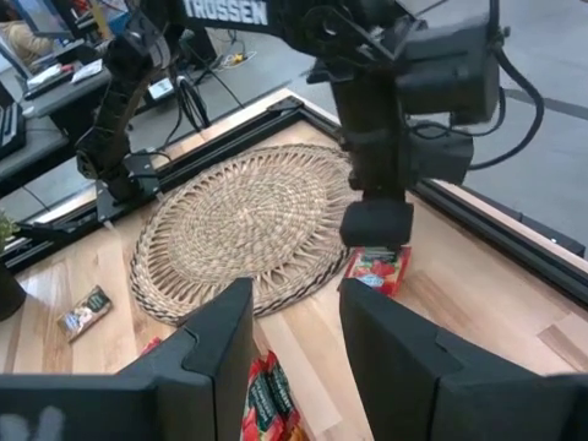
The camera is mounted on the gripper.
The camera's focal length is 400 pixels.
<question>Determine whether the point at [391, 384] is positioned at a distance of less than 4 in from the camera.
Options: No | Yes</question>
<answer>Yes</answer>
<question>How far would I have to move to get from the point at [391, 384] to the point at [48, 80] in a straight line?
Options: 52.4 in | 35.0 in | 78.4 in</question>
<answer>52.4 in</answer>
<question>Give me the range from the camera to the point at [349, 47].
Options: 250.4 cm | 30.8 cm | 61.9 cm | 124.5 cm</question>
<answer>30.8 cm</answer>
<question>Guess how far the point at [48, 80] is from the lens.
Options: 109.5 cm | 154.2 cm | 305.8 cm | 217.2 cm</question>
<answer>109.5 cm</answer>
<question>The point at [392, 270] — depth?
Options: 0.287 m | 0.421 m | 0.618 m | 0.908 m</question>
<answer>0.421 m</answer>
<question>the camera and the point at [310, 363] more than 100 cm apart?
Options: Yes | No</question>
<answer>No</answer>
